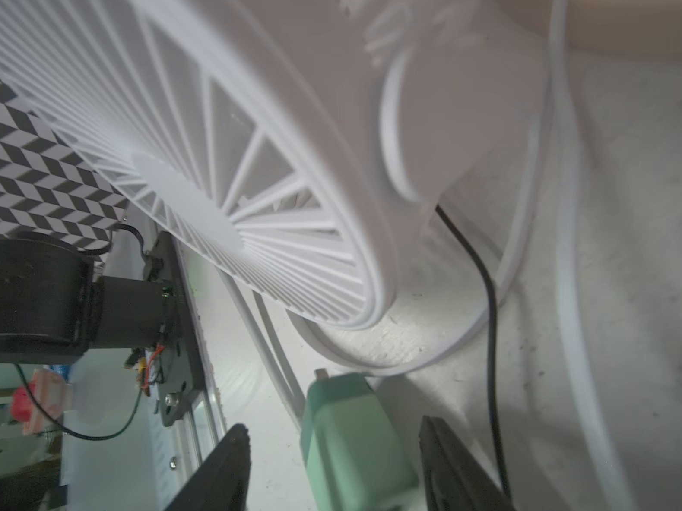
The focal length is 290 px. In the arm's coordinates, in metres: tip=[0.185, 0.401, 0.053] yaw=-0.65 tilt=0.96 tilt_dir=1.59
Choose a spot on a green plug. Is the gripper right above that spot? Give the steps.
Green plug: pixel (353, 443)
Where the gripper would land: (333, 420)
Offset right in the picture ≈ 0.007 m
Offset up in the picture ≈ -0.006 m
Picture right, in the arm's axes = (cos(yaw), sin(yaw)) = (cos(-0.65), sin(-0.65)) = (0.796, -0.605)
Picture up, in the arm's axes = (-sin(yaw), cos(yaw)) = (0.605, 0.796)
Move = offset right × picture right + offset up × picture up = 0.007 × (0.796, -0.605) + (-0.006) × (0.605, 0.796) = (0.002, -0.009) m
Goal = tip + move = (0.185, 0.401) + (0.002, -0.009) = (0.187, 0.392) m
Distance to move = √(0.002² + (-0.009)²) = 0.009 m
Lined up (within 0.02 m)? 0.009 < 0.02, so yes
